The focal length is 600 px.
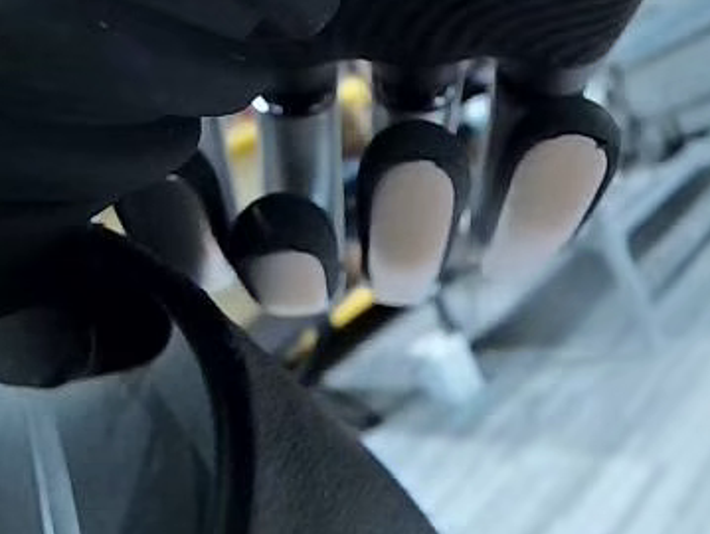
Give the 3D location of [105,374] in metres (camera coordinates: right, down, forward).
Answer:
(-0.037, 0.016, 0.085)

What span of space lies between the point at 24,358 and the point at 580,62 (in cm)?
9.1

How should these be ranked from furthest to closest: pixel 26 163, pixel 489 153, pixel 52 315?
pixel 489 153, pixel 52 315, pixel 26 163

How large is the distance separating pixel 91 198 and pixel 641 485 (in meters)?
1.005

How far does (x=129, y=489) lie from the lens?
3.06 inches

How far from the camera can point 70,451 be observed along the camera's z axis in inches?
3.42

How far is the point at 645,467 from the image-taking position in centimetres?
92.6

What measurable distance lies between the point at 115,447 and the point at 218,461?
0.068 feet

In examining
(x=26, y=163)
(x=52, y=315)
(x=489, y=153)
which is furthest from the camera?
(x=489, y=153)

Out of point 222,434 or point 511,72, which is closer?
point 222,434

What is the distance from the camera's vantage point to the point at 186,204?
89 mm

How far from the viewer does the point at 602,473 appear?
3.131ft

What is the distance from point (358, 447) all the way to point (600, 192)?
0.061 m

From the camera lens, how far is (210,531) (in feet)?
0.217

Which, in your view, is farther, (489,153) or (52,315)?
(489,153)

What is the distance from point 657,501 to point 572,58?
93.8 centimetres

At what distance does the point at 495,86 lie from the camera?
0.098 metres

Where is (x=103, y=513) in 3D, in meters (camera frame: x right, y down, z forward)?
(-0.034, 0.033, 0.079)

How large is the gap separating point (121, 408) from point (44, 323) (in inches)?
0.63

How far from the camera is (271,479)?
0.068 metres

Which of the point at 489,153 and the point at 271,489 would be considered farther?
the point at 489,153

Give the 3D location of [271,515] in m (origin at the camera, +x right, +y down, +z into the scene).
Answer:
(-0.009, 0.027, 0.065)

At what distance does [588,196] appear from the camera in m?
0.103
